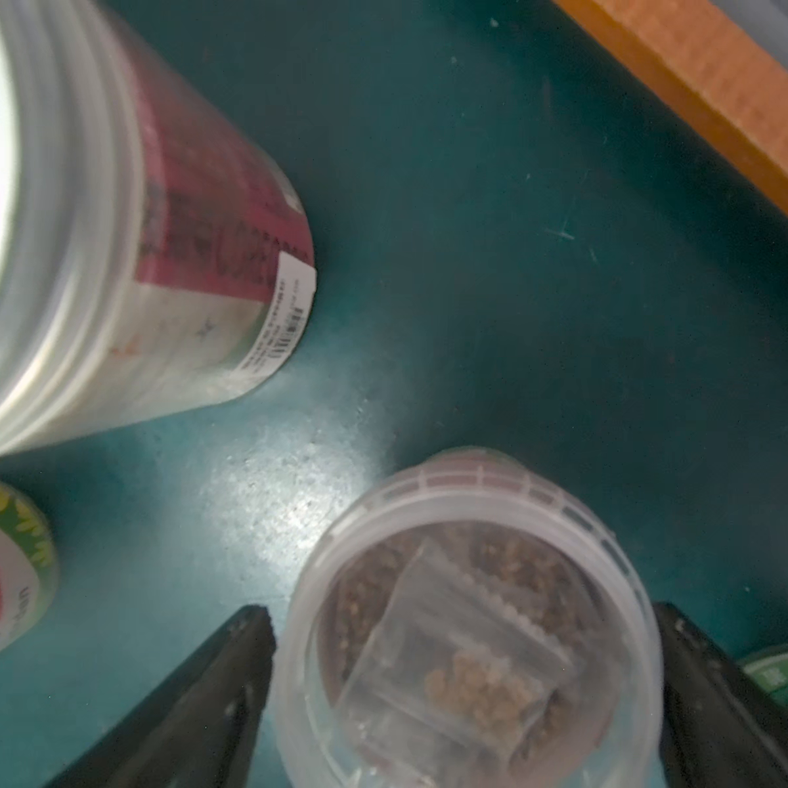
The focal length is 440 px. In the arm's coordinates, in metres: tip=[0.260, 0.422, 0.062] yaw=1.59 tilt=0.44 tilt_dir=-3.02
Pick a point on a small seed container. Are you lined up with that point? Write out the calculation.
Small seed container: at (469, 626)
Going straight down, the gripper lands at: (451, 634)
Gap right in the picture ≈ 0.004 m
Gap up in the picture ≈ 0.011 m
Picture right, in the arm's axes = (cos(yaw), sin(yaw)) = (cos(1.59), sin(1.59)) = (-0.019, 1.000)
Picture up, in the arm's axes = (-sin(yaw), cos(yaw)) = (-1.000, -0.019)
Move = gap right × picture right + gap up × picture up = 0.004 × (-0.019, 1.000) + 0.011 × (-1.000, -0.019) = (-0.011, 0.004) m
Target = tip + move = (0.260, 0.422) + (-0.011, 0.004) = (0.249, 0.426) m
Distance to move = √((-0.011)² + 0.004²) = 0.012 m
Lined up (within 0.02 m)? 0.012 < 0.02, so yes
